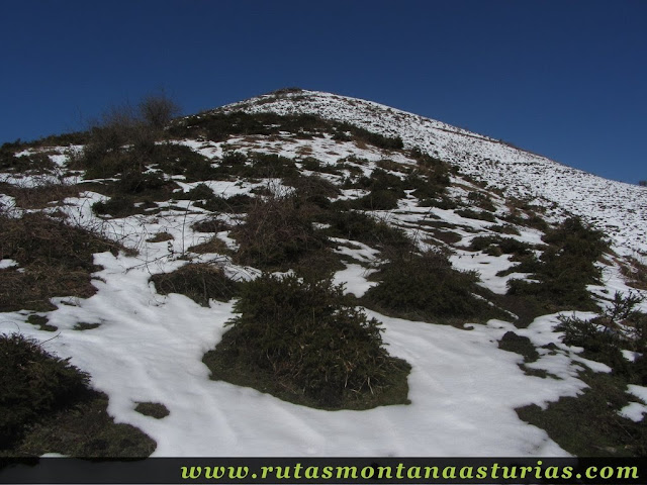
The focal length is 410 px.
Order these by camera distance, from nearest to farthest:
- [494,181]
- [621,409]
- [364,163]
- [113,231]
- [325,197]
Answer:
[621,409], [113,231], [325,197], [364,163], [494,181]

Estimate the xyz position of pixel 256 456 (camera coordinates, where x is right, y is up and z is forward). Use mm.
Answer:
(-442, -1405, 2719)

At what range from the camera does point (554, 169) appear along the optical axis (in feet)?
79.4

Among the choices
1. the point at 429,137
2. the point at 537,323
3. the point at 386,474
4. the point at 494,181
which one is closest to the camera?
the point at 386,474

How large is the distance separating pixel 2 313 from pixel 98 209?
4234mm

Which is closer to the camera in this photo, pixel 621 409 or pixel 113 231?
pixel 621 409

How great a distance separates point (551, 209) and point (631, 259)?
5.25 m

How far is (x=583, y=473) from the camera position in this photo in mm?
2770

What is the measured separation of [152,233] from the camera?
7047 millimetres

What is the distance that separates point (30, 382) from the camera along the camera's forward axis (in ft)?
9.40

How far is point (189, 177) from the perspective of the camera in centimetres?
1128

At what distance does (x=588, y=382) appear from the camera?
153 inches

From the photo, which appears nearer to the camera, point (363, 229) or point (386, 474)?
point (386, 474)

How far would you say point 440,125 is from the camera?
35312mm

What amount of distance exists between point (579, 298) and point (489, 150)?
2461 cm

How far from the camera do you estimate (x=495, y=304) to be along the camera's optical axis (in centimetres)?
586

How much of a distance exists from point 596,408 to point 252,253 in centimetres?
463

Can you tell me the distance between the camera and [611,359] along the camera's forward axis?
4.23 metres

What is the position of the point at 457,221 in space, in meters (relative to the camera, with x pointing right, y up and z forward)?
(3.32, 0.51, 10.27)

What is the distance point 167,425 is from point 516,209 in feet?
43.8

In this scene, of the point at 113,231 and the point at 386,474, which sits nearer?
the point at 386,474

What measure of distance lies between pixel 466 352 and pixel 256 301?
2.29 m

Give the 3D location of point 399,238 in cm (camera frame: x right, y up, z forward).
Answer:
(140, 7, 761)
